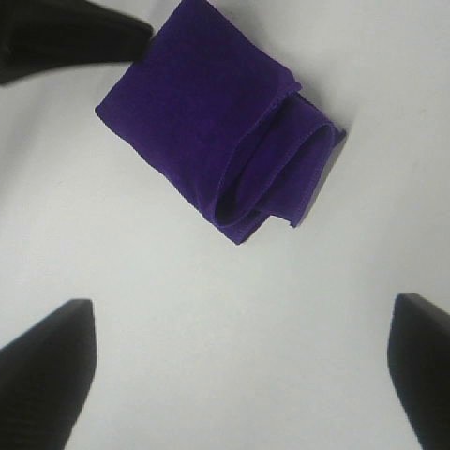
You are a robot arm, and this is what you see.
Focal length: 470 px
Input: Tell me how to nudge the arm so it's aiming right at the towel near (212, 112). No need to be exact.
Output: 15 mm to the left; 16 mm up
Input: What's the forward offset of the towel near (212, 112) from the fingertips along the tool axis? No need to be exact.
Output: 247 mm
